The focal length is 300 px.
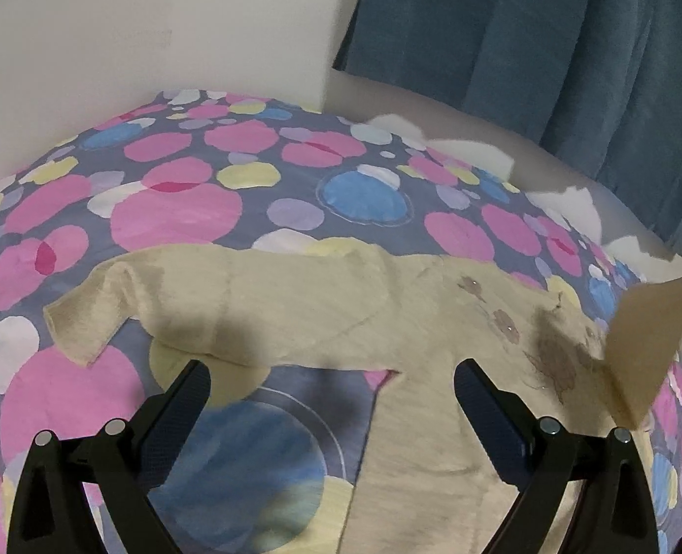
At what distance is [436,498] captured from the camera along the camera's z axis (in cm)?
16.6

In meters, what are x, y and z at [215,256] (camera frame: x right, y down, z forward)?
(-0.128, -0.022, 0.290)

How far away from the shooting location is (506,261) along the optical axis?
1.479 ft

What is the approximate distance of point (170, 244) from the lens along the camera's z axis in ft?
0.923

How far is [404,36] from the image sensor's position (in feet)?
1.563

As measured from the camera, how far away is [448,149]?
2.469 feet

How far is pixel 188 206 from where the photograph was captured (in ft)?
1.134

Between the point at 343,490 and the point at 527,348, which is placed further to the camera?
the point at 527,348

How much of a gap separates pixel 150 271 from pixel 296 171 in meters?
0.310

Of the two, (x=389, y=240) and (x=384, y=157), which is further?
(x=384, y=157)

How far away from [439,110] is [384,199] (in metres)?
0.431

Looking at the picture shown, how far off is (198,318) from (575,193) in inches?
40.14

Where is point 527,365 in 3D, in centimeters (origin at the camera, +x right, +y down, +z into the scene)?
(21.7, 10.2, 29.1)

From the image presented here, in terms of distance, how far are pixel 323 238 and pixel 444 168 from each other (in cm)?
44.7

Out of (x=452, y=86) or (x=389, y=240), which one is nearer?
(x=389, y=240)

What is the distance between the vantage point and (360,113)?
74.4cm

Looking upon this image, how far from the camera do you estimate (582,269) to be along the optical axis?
52.2 cm

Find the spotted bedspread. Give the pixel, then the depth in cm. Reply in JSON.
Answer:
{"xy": [192, 204], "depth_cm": 35.2}
